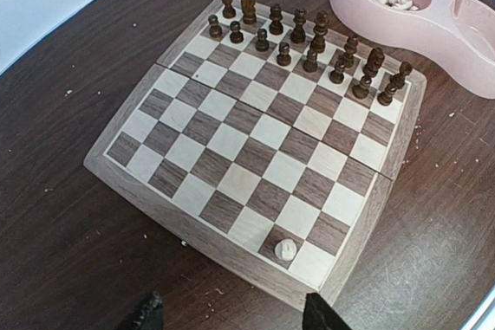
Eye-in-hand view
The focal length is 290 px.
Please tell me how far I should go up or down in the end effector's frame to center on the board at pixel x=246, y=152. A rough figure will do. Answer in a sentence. In the gripper's own frame, the vertical correction needed to align with the board at pixel x=246, y=152 is 2 centimetres down.
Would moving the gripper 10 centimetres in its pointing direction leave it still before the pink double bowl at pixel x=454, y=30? Yes
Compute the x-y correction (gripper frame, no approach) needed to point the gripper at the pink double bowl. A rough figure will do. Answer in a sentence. The horizontal and vertical correction to target the pink double bowl is 28 centimetres right and 12 centimetres up.
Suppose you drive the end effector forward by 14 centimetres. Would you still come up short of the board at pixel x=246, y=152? Yes
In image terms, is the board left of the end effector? No
